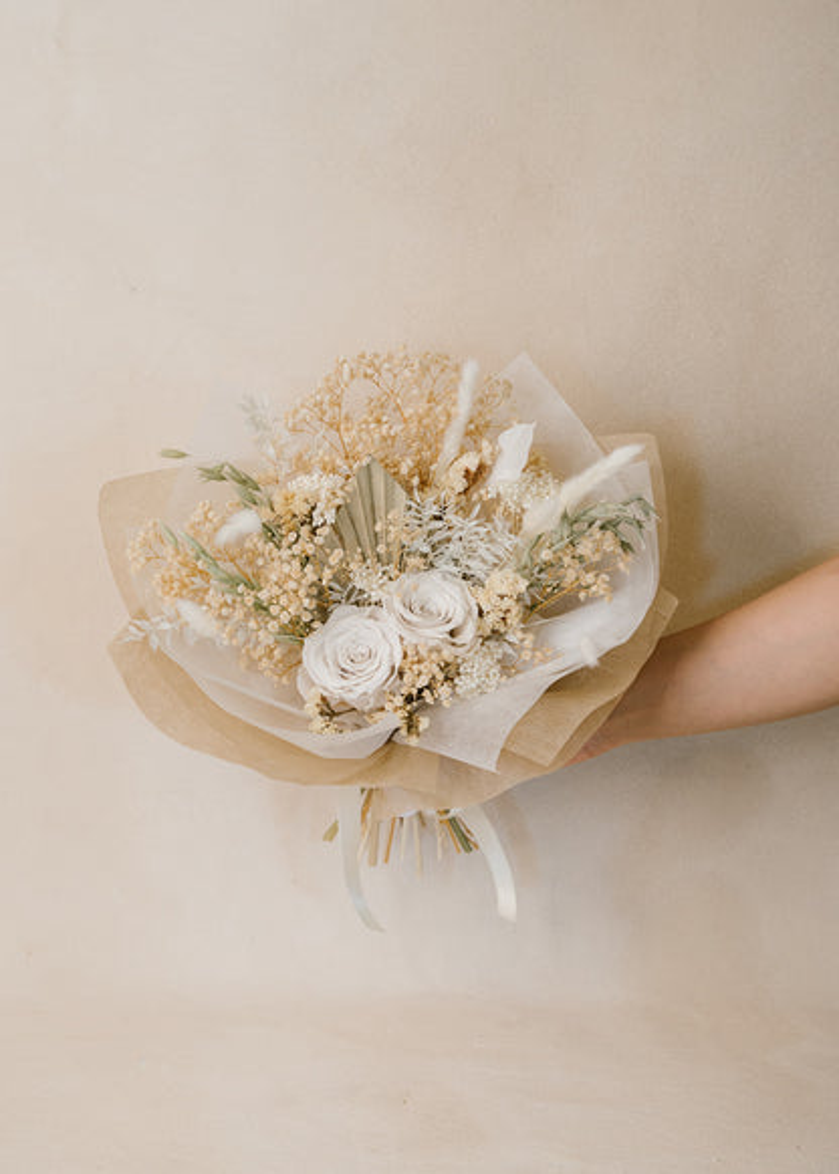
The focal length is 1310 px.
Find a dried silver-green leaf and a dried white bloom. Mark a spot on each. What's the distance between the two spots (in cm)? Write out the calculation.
Dried silver-green leaf: pixel (370, 513), depth ~ 73.3 cm
Dried white bloom: pixel (458, 418), depth ~ 73.6 cm
Offset in the image plane ~ 7.3 cm
Depth offset = 73.6 - 73.3 = 0.3 cm
Total distance = sqrt(offset in the image plane**2 + depth offset**2) = sqrt(7.3**2 + 0.3**2) = 7.3 cm
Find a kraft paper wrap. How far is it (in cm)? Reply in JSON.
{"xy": [390, 761], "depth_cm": 72.7}
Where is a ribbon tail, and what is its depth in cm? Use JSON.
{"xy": [353, 852], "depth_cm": 76.0}
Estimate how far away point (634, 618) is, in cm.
71.3
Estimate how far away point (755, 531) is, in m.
0.842
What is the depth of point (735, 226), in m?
0.819
